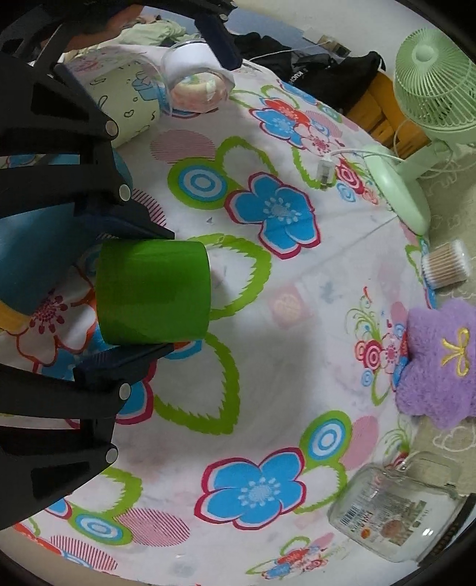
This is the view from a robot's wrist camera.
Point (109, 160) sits 68 mm from the camera.
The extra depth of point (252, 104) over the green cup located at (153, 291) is 121 mm.
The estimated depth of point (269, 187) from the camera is 172 mm.
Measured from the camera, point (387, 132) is 364 mm away.
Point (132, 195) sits 138 mm from the camera.
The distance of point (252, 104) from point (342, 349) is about 287 mm.
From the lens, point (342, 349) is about 157 mm away.
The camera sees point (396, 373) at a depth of 171 mm.
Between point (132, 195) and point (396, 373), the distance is 286 mm.
